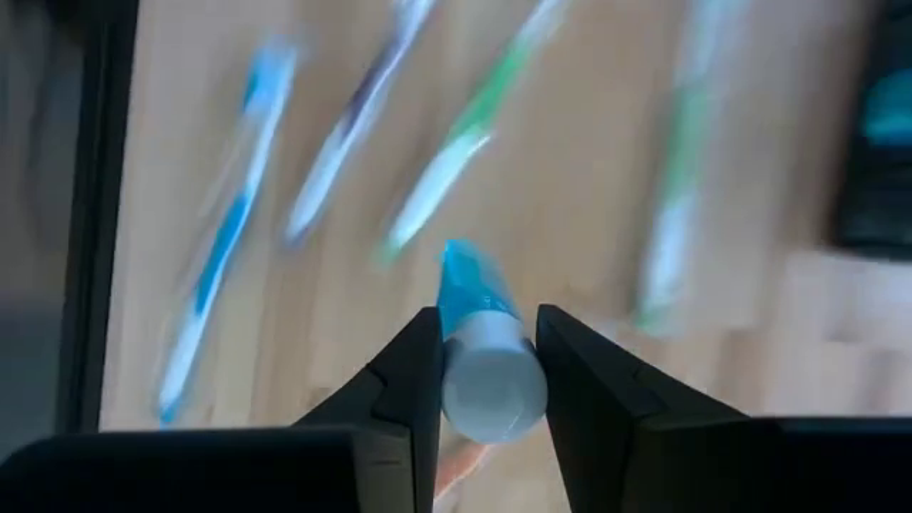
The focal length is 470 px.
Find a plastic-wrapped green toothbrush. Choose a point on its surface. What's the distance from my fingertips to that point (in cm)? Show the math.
Where the fingertips would meet: at (498, 331), depth ≈ 10.9 cm
Plastic-wrapped green toothbrush: at (470, 130), depth ≈ 22.5 cm
Forward = object depth − fingertip depth = 22.5 − 10.9 = 11.6 cm
Right of the fingertips ≈ -0.2 cm
Down from the fingertips ≈ -7.8 cm
Total distance = √(forward² + right² + down²) = √(11.6² + (-0.2)² + (-7.8)²) = 14.0 cm
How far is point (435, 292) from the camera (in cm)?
23.4
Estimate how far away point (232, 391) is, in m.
0.236
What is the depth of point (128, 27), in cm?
21.1
